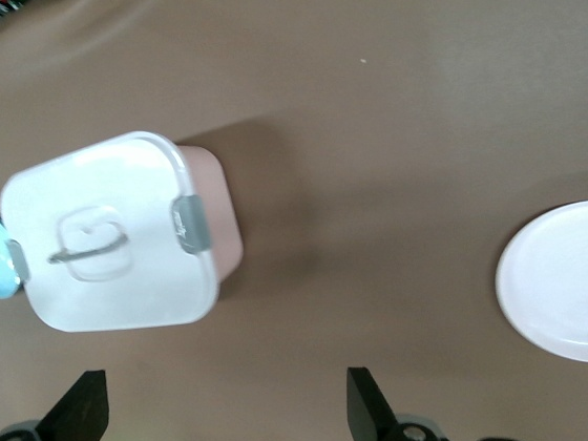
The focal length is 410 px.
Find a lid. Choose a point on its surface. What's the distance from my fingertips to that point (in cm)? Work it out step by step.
Where the fingertips would meet: at (227, 376), depth ~ 16.4 cm
Lid: at (542, 271), depth ~ 45.8 cm
Forward = object depth - fingertip depth = 45.8 - 16.4 = 29.4 cm
Right of the fingertips ~ 33.8 cm
Down from the fingertips ~ -1.1 cm
Distance = sqrt(forward**2 + right**2 + down**2) = sqrt(29.4**2 + 33.8**2 + (-1.1)**2) = 44.8 cm
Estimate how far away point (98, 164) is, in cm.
49.6
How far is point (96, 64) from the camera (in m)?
0.648
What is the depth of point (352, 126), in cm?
51.3
